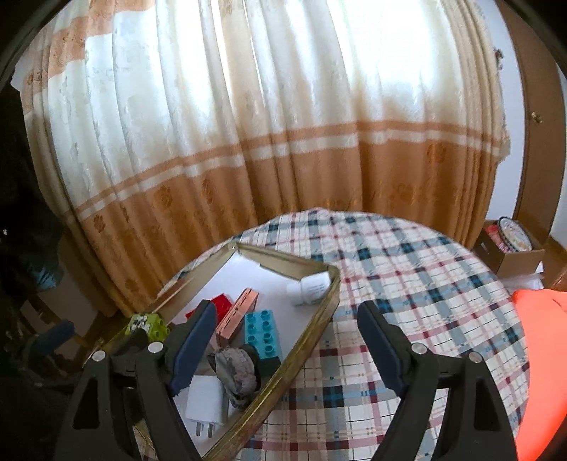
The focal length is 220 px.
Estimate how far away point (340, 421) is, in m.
0.152
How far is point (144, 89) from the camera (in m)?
0.450
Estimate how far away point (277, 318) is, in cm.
26.6
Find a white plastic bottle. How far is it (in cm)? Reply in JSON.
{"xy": [310, 288], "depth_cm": 26.4}
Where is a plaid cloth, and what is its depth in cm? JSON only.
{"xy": [430, 287], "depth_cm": 25.9}
